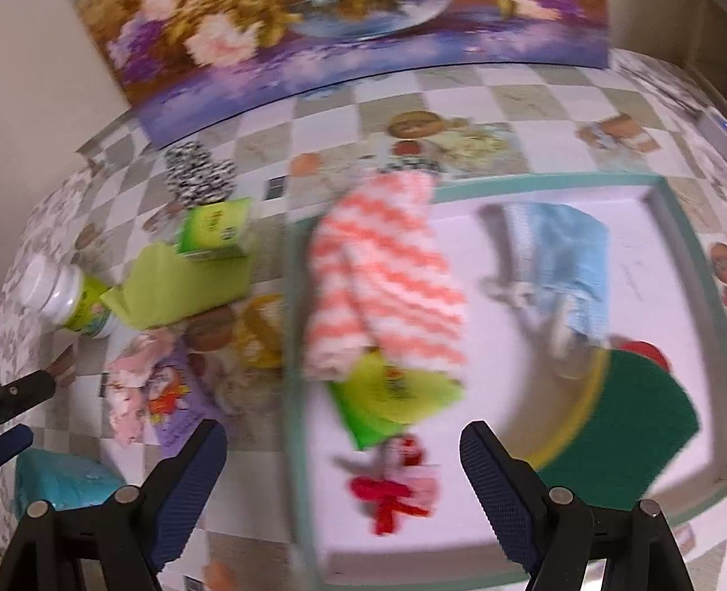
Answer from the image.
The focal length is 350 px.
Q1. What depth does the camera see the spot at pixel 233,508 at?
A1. 0.190 m

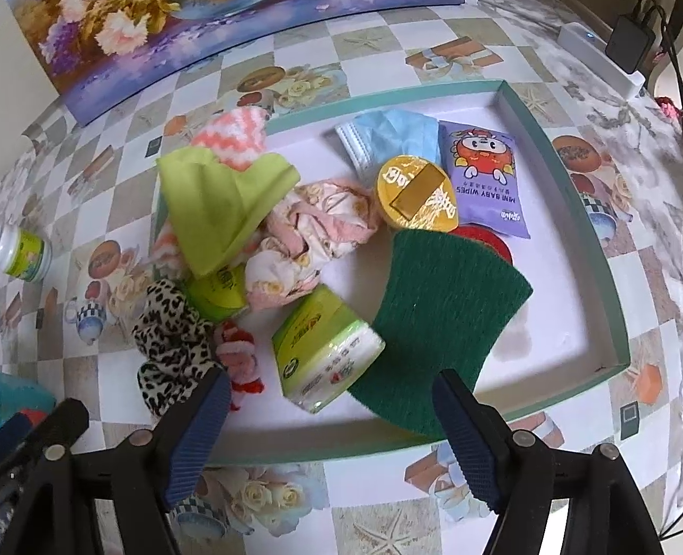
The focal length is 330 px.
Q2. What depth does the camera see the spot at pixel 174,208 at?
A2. 0.185 m

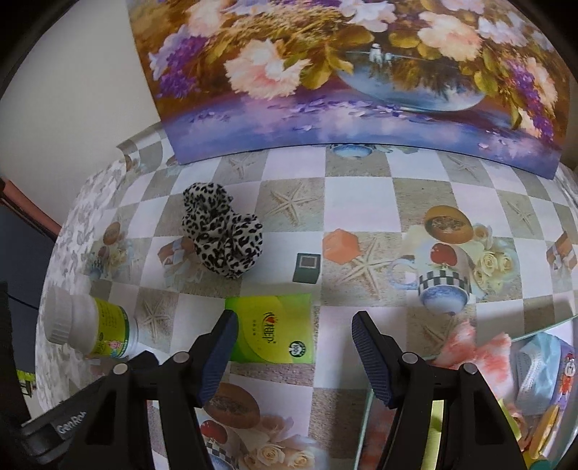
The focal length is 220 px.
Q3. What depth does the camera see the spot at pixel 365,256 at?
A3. 0.170 m

